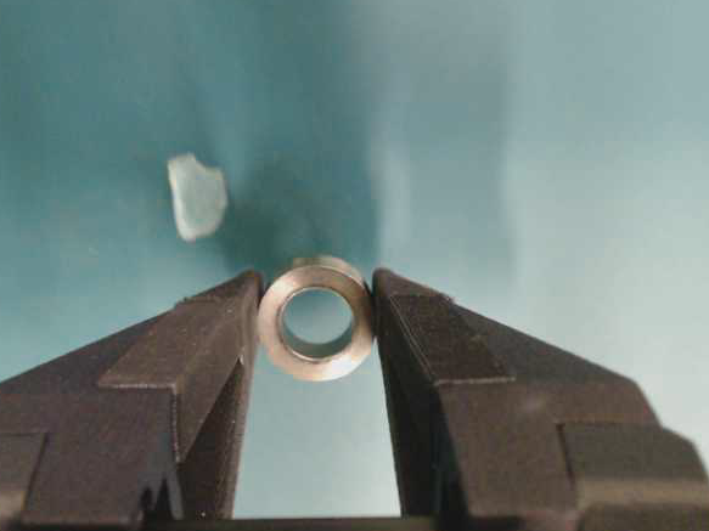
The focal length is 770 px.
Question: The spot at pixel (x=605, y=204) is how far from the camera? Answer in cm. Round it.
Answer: 18 cm.

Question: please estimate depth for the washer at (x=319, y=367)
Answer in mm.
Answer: 163 mm.

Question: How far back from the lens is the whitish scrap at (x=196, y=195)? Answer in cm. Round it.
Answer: 17 cm.

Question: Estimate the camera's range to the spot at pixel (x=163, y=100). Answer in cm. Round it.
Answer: 17 cm.

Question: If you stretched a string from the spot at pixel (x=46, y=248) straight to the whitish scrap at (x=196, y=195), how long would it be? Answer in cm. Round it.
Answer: 4 cm.

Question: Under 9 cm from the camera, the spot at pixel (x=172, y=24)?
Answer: No.

